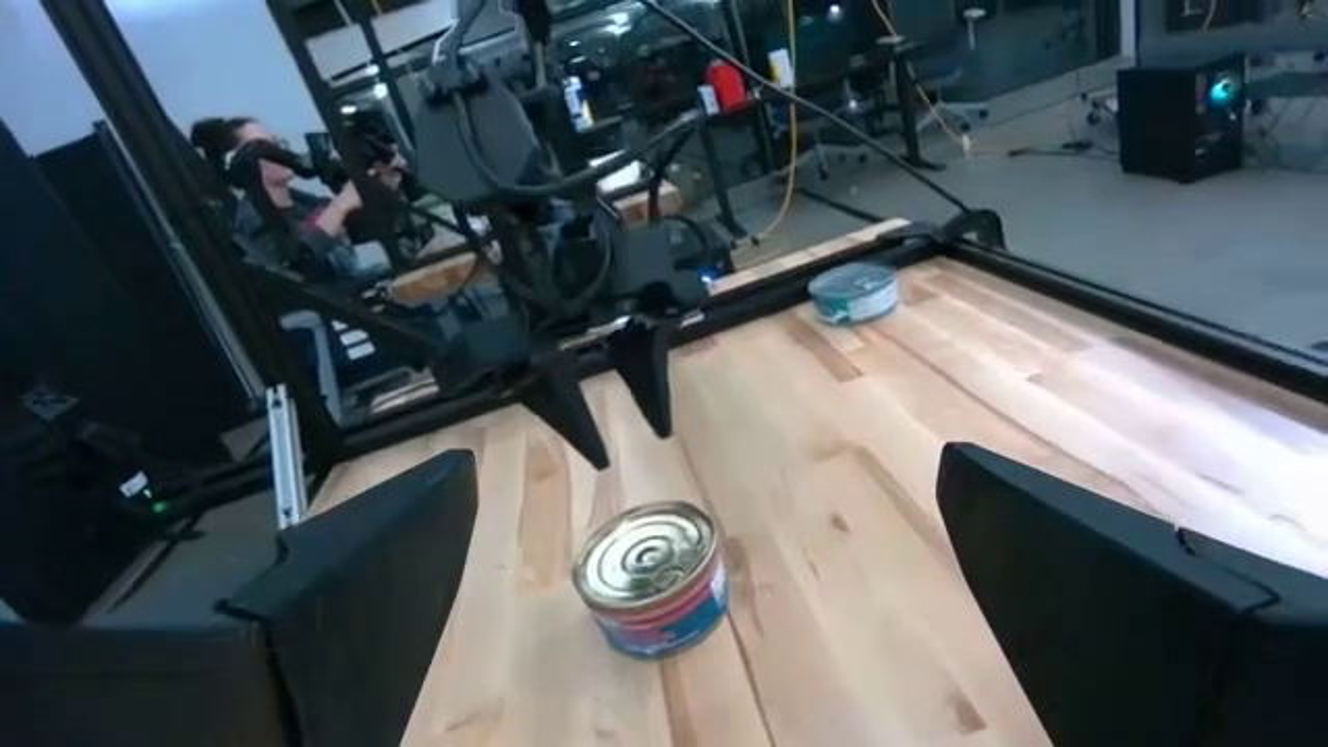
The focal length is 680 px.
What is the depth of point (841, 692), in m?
0.32
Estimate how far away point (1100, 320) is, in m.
0.54
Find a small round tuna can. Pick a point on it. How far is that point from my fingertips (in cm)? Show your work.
Where the fingertips would meet: pixel (727, 486), depth ≈ 10.9 cm
Small round tuna can: pixel (648, 571), depth ≈ 36.8 cm
Forward = object depth − fingertip depth = 36.8 − 10.9 = 25.9 cm
Right of the fingertips ≈ -1.7 cm
Down from the fingertips ≈ 9.0 cm
Total distance = √(forward² + right² + down²) = √(25.9² + (-1.7)² + 9.0²) = 27.5 cm
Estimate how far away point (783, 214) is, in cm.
423.9
